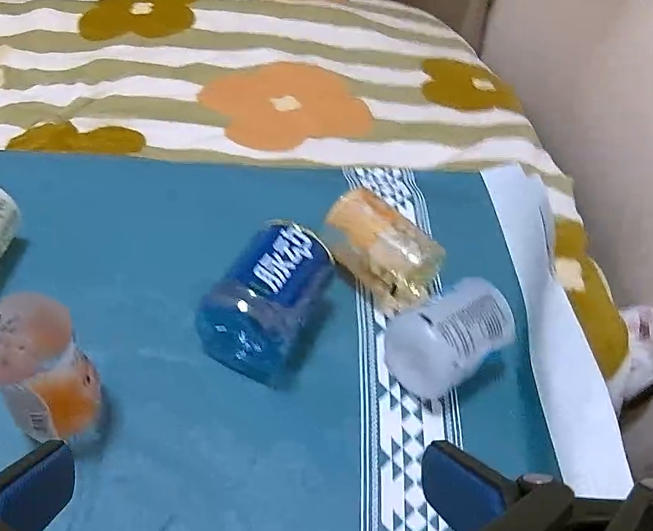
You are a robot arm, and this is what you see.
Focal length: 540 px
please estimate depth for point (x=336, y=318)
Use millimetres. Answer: Somewhere near 399mm.
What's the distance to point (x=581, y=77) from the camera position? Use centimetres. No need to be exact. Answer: Its depth is about 101cm.
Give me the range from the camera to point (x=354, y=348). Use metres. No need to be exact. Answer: Maybe 0.38m.
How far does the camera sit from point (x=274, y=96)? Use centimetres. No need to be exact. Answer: About 92cm from the camera.
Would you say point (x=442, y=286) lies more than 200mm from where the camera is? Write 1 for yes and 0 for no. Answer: 1
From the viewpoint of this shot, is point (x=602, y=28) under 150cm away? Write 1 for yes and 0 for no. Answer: 1
